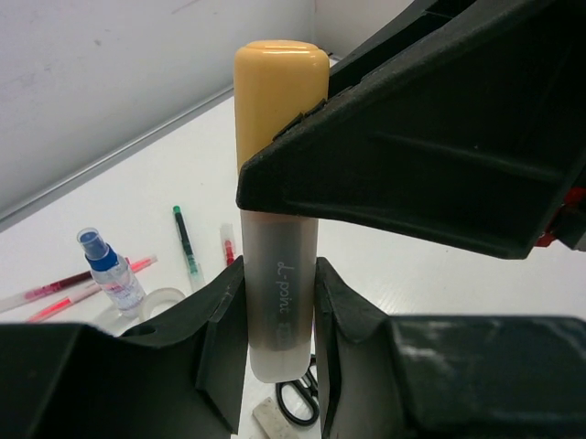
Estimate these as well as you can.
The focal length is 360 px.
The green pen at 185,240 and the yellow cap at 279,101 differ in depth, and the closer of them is the yellow cap.
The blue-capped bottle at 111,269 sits 0.323m from the camera.
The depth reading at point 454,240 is 0.094m.
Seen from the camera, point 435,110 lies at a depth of 0.082m.
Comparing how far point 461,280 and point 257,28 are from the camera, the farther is point 257,28.
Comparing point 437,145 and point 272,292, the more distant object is point 272,292.
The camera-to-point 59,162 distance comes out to 0.539m.
